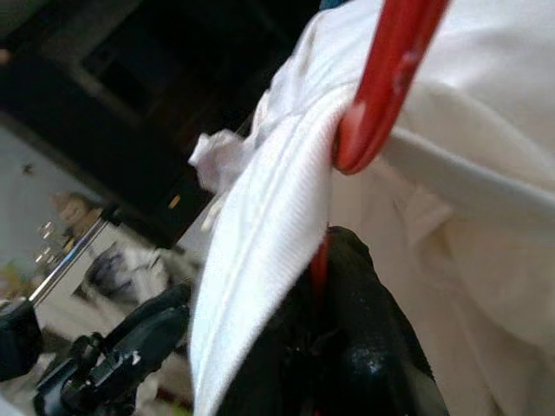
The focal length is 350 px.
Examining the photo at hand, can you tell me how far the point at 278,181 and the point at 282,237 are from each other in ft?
0.04

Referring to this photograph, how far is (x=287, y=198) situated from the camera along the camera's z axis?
62 millimetres

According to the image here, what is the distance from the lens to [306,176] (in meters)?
0.06

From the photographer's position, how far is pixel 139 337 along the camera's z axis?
22.6 cm

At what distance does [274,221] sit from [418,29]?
3.8cm

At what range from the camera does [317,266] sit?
2.69 inches

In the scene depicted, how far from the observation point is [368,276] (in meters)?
0.07

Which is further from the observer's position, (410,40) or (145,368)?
(145,368)

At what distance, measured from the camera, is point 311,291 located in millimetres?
68

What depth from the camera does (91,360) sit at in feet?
0.75

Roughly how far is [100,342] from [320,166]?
247mm

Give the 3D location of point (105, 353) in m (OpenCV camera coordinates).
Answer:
(-0.117, 0.101, 0.237)

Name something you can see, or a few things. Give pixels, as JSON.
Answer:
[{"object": "red hanger", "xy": [381, 87]}]

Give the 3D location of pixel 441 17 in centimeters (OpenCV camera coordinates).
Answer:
(2.6, -2.9, 5.5)

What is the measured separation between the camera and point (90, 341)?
0.24 metres
